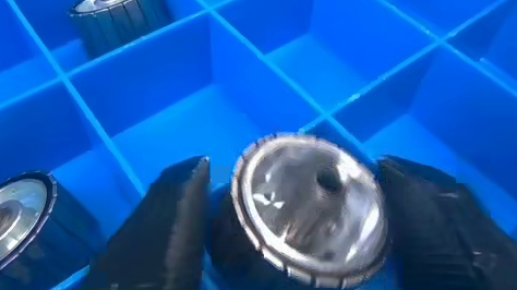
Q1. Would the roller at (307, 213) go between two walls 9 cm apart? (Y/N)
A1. Y

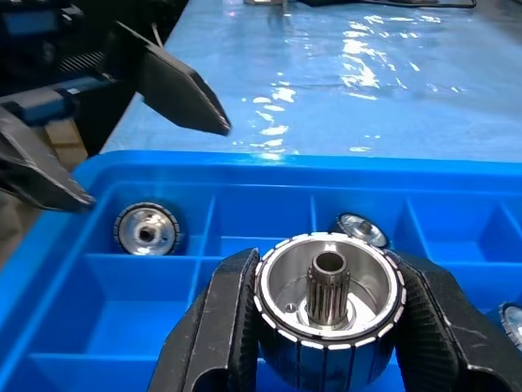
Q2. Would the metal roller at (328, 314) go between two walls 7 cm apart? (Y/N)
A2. Y

